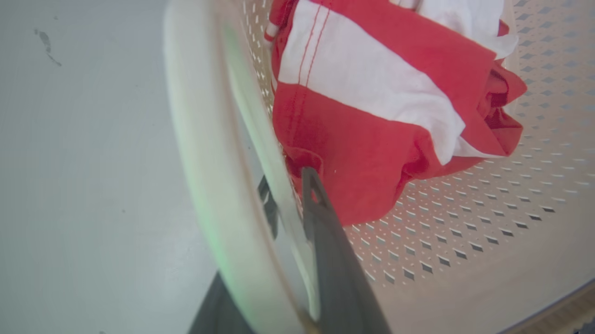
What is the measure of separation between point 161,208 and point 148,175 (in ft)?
0.150

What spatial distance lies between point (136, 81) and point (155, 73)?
0.024 m

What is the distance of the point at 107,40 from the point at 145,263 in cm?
27.3

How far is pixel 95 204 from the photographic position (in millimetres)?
284

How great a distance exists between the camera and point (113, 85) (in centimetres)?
25.8

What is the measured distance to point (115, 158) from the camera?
0.921ft

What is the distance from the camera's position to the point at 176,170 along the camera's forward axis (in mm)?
282

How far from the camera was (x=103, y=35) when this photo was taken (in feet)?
0.797

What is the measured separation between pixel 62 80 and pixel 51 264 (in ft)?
0.755

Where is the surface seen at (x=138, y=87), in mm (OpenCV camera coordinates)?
(-186, -85, 263)

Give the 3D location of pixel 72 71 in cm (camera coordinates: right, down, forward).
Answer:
(-25.7, -10.1, 24.8)

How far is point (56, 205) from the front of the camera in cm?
27.9

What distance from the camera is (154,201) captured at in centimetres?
28.8

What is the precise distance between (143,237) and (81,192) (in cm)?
9.7

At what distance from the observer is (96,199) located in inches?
11.18

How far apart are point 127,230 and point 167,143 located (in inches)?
5.12

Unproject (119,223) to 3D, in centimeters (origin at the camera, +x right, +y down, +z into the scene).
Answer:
(-23.1, 8.3, 29.0)

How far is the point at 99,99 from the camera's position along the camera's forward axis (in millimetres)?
260
